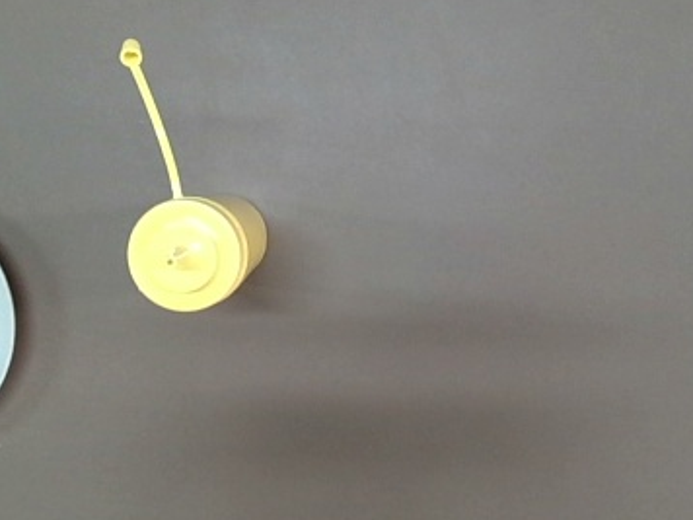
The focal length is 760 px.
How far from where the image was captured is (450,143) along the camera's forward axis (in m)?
0.561

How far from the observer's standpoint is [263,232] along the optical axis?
21.46 inches

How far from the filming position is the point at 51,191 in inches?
22.27

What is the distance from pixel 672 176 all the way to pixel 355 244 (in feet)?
0.796

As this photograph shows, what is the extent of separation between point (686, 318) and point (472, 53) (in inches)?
10.16

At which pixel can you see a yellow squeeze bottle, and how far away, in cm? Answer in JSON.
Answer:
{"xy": [191, 252], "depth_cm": 39.5}

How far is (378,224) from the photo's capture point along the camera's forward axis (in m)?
0.567

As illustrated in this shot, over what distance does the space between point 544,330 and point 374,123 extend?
202mm

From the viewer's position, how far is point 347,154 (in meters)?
0.562

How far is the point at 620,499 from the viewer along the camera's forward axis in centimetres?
58.5

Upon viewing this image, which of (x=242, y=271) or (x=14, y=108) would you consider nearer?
(x=242, y=271)

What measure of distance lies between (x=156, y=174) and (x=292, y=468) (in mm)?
248

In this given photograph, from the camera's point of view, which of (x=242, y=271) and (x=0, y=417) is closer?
(x=242, y=271)

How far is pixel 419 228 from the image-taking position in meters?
0.567

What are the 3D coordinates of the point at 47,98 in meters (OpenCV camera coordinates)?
(-0.222, -0.120, 0.559)

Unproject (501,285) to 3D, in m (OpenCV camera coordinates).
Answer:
(0.117, 0.019, 0.571)

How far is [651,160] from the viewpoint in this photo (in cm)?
56.2
